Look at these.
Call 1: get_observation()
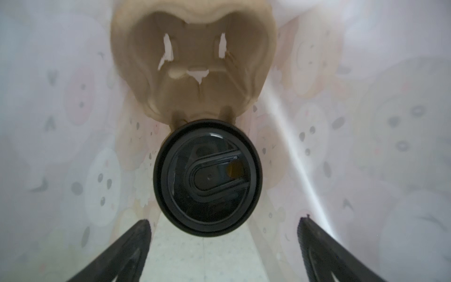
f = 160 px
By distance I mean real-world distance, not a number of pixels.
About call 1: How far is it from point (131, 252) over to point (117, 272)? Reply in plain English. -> Somewhere around 1.0 cm.
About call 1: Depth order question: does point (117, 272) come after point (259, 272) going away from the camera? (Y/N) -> N.
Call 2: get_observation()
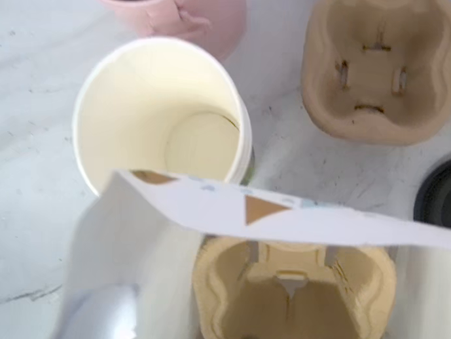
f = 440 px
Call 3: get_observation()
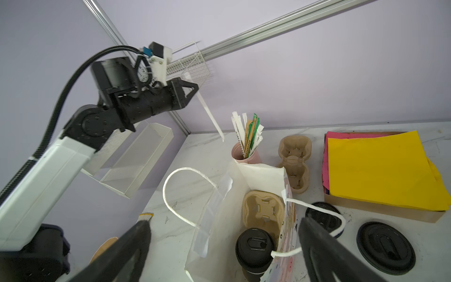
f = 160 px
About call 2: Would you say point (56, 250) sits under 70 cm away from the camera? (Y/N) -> Y.
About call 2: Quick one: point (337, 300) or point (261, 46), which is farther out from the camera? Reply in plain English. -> The more distant is point (261, 46).
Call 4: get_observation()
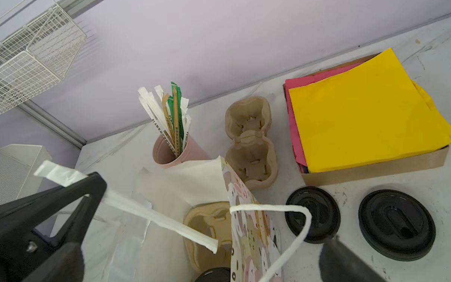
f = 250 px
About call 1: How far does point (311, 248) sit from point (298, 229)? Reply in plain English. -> My estimate is 1.3 cm.
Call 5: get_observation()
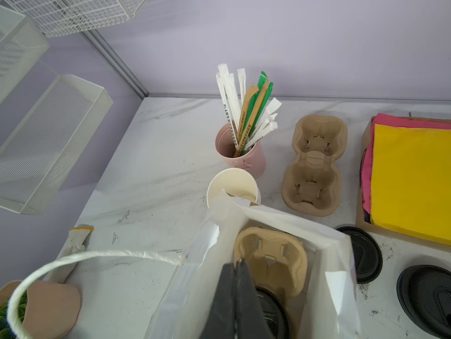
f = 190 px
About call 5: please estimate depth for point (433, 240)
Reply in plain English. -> Looks like 28.1 cm.
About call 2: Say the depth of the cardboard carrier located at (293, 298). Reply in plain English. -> Estimated at 27.4 cm.
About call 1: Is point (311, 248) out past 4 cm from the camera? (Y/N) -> Y.
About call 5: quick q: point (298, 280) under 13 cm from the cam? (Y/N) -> N.
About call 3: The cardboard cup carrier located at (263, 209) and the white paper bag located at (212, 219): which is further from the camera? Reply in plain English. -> the cardboard cup carrier
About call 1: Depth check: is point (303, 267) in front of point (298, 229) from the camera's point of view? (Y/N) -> N.
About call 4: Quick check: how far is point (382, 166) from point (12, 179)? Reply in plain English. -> It's about 89.2 cm.
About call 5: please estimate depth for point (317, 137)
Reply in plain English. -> Roughly 44.1 cm from the viewpoint.
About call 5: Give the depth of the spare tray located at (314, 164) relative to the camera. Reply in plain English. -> Looks like 37.7 cm.
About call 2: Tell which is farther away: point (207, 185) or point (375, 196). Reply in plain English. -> The more distant is point (375, 196).
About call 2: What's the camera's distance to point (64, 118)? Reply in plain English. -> 40.3 cm or so.
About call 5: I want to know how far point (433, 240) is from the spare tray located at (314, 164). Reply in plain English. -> That's roughly 20.3 cm.
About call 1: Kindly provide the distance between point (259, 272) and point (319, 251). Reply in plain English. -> I'd say 33.2 cm.
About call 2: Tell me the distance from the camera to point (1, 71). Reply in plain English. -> Roughly 42.0 cm.
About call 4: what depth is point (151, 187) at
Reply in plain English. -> Depth: 32.9 cm.
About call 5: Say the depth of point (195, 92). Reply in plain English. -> 68.4 cm, roughly.
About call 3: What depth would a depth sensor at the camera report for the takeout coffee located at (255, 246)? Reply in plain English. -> About 33.8 cm.
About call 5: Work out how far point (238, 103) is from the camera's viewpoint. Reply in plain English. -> That's 37.2 cm.
